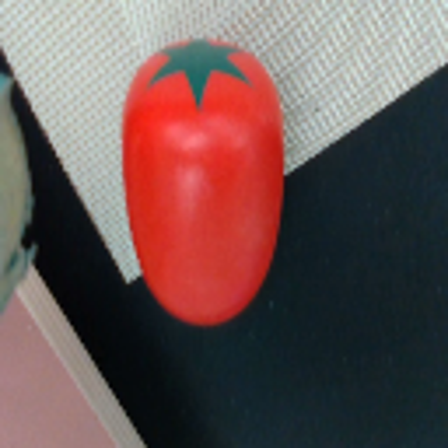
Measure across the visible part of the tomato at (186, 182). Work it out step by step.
Real size: about 4.3 cm
Opposite edges: (127, 182), (281, 182)
Apparent size = 281 - 127 = 154 px
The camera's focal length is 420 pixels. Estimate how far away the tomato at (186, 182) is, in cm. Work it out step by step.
Depth = focal length * real size / apparent size = 420 * 4.3 / 154 = 11.7 cm
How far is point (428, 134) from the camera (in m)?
0.148
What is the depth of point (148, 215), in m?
0.115
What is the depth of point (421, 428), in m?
0.184
